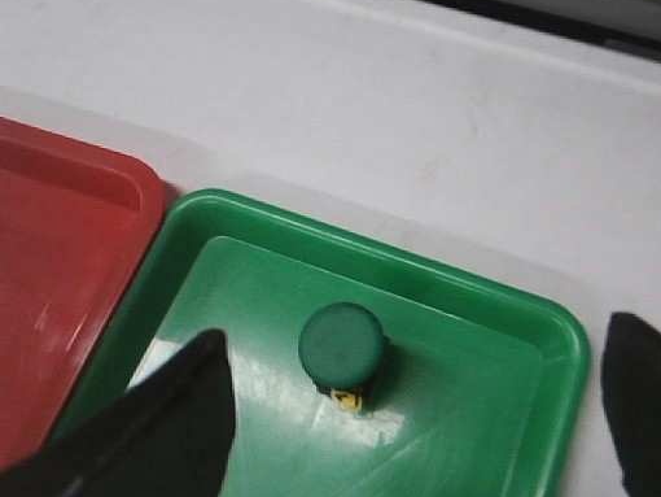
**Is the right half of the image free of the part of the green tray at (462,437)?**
no

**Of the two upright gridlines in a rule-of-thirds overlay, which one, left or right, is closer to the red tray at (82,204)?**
left

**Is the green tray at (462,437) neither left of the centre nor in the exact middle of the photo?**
yes

